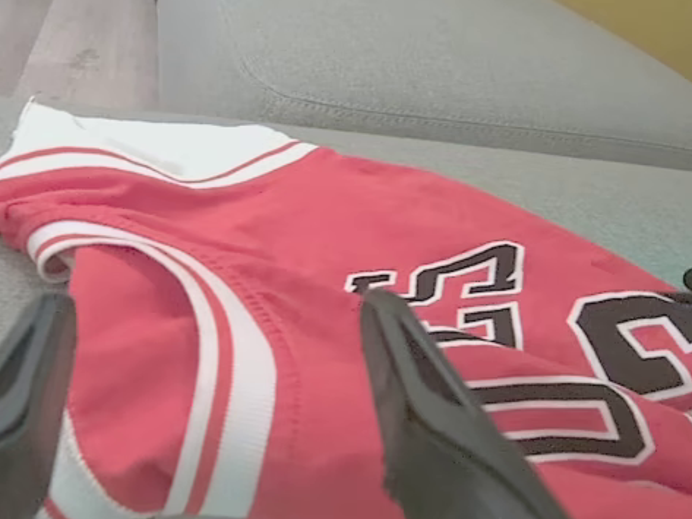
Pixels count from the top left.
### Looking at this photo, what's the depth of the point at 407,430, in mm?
Roughly 87 millimeters from the viewpoint.

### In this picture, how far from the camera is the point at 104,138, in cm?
The point at 104,138 sits about 30.7 centimeters away.

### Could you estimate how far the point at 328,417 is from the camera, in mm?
Around 162 millimeters.

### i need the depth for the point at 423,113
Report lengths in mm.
It's about 618 millimeters away.

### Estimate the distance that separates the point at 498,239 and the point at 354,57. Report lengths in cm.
I get 38.7 centimeters.

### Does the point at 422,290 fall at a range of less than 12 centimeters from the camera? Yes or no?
No.

